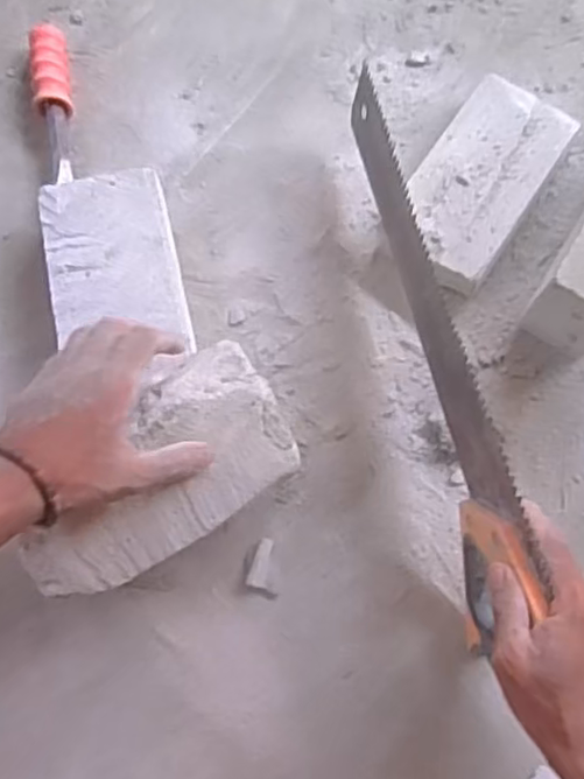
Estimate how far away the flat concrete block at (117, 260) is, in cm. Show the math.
Endpoints: (155, 172), (187, 351)
Physical span: about 15.3 cm
Apparent span = sqrt((187 - 155)^2 + (351 - 172)^2) = 182 px
Focal length: about 730 px
Distance = focal length * physical span / apparent span = 730 * 15.3 / 182 = 61.4 cm
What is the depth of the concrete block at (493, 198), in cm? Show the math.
Endpoints: (549, 104), (438, 279)
Physical span: about 18.6 cm
Apparent span = sqrt((549 - 438)^2 + (279 - 104)^2) = 207 px
Distance = focal length * physical span / apparent span = 730 * 18.6 / 207 = 65.6 cm
